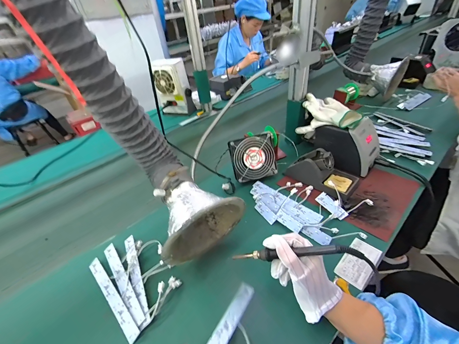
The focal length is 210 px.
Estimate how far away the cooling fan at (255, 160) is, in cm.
60.6
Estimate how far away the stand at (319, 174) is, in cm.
57.4
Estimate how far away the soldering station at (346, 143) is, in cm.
61.0
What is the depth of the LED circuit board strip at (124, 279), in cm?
42.9
